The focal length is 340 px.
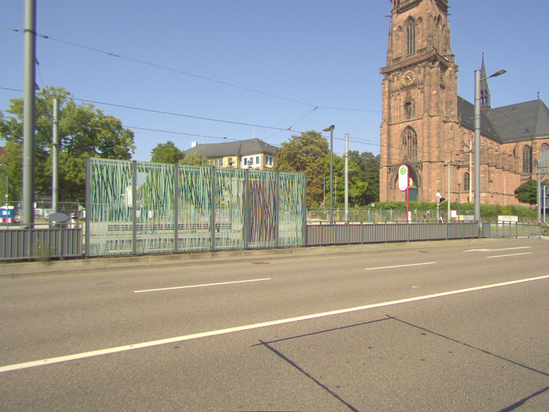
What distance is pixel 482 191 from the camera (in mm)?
71536

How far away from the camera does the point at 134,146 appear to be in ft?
201

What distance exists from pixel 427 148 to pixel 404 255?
210 ft

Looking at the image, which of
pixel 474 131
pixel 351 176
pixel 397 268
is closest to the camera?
pixel 397 268

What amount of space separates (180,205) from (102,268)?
2.80 m

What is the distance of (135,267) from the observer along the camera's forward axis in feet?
29.8

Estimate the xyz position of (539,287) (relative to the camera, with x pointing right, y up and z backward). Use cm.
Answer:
(511, -152, -659)

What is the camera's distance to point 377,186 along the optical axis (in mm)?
77848

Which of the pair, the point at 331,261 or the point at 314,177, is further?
the point at 314,177

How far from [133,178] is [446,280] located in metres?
8.46

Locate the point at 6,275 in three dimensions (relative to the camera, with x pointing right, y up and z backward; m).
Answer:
(-6.28, -1.56, -7.81)

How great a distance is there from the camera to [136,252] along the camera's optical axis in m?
9.90

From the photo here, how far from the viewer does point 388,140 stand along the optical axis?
75.9 metres

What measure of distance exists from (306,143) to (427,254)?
63377mm

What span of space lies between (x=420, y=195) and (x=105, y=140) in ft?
203

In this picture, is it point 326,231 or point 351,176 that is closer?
point 326,231

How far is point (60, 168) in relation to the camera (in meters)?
50.2

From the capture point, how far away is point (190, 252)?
10.4 metres

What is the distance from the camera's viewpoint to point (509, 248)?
14155 mm

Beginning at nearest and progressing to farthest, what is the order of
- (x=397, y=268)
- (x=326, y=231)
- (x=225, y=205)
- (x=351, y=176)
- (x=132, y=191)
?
(x=397, y=268) → (x=132, y=191) → (x=225, y=205) → (x=326, y=231) → (x=351, y=176)

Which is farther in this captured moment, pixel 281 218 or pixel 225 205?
pixel 281 218

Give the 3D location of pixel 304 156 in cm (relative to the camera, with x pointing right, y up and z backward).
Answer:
(622, 1005, -7150)

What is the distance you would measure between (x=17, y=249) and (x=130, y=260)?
2.66 meters
